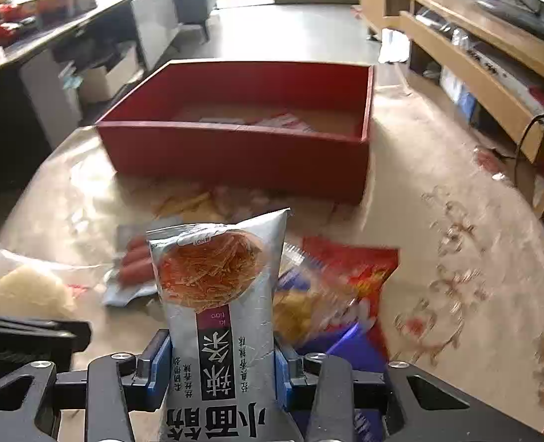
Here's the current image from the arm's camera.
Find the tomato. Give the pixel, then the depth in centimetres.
not visible
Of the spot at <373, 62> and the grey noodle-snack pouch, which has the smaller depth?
grey noodle-snack pouch
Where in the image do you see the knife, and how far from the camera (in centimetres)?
not in frame
